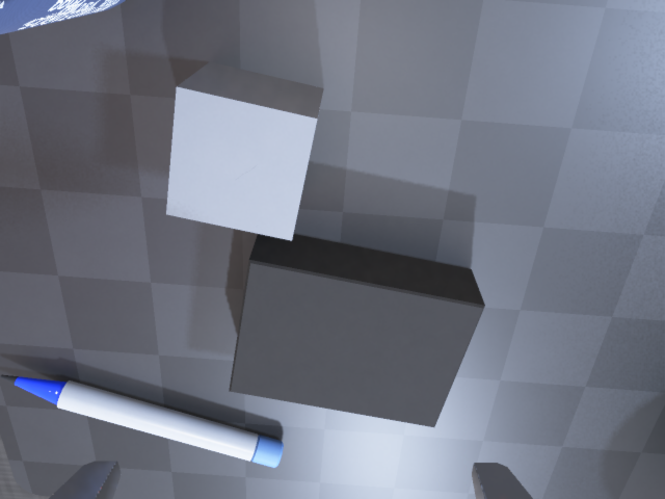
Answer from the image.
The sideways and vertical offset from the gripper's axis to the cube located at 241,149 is 20 millimeters left and 32 millimeters up.
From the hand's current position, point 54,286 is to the left.
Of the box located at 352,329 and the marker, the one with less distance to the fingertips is the box.
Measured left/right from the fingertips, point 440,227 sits 45 millimeters right.
